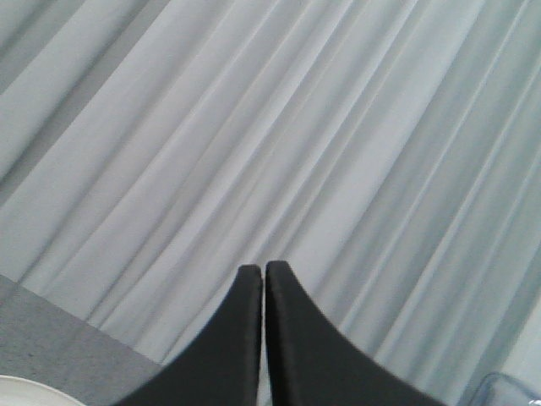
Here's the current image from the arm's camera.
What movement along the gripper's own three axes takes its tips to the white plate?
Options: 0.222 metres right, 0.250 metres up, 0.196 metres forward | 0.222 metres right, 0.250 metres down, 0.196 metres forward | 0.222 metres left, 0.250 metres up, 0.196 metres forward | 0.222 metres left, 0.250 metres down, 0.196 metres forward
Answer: 0.222 metres left, 0.250 metres down, 0.196 metres forward
